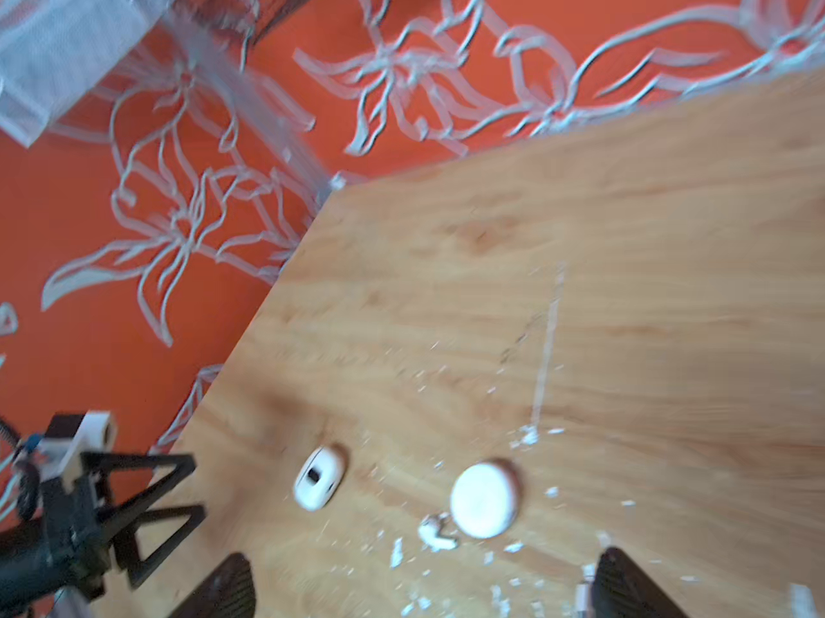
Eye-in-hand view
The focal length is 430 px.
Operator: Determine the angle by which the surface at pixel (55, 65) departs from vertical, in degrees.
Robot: 13
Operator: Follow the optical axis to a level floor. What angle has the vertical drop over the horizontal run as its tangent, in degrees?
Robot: 36
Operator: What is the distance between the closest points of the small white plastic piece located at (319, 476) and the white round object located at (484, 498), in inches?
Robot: 6
